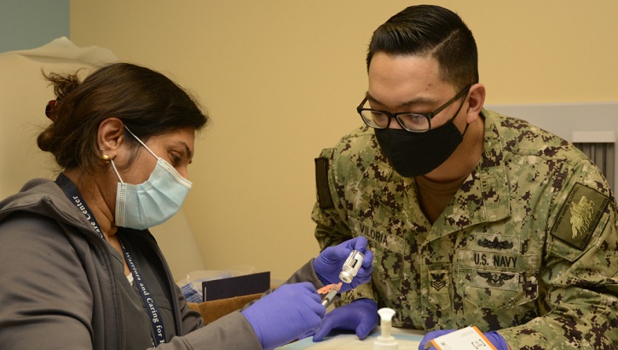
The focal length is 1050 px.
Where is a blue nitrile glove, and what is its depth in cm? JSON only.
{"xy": [350, 319], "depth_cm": 144.5}
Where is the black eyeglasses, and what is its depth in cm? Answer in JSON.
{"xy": [404, 116], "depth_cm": 137.1}
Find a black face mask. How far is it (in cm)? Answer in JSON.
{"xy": [418, 148], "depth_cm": 137.9}
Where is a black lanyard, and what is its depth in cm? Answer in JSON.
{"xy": [130, 263], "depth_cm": 135.8}
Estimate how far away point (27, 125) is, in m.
1.709
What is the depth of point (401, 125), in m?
1.371
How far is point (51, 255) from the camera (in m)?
1.167
